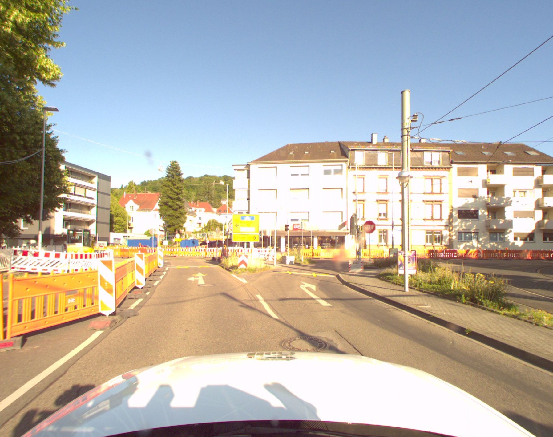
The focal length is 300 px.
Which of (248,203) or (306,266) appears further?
(248,203)

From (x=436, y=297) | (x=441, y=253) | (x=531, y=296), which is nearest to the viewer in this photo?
(x=436, y=297)

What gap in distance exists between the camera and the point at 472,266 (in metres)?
23.7

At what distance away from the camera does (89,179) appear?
52.2 m

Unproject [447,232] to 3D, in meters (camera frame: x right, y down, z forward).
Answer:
(21.51, 1.81, 38.39)

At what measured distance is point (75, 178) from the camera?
47.8 metres

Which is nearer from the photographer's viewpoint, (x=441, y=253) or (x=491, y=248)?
(x=441, y=253)

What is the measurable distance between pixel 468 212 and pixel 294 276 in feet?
112

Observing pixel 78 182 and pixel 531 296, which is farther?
pixel 78 182

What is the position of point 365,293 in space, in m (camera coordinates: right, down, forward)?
(2.87, 2.40, 9.66)

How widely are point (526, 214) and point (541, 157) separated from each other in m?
7.87

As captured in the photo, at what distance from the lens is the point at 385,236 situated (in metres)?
38.2

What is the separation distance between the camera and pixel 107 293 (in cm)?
585

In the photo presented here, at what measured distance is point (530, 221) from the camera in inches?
1531

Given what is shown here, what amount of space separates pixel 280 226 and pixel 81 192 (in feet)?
116

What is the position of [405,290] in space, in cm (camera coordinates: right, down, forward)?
(390, 219, 911)

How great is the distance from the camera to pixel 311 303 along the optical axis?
791 centimetres

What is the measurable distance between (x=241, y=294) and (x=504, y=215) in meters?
42.7

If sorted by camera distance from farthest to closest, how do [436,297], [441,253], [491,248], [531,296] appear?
[491,248] > [441,253] > [531,296] > [436,297]

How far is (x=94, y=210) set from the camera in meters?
51.5

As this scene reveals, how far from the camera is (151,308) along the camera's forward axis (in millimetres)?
7325

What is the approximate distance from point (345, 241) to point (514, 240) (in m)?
21.3

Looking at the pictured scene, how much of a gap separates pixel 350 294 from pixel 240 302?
141 inches
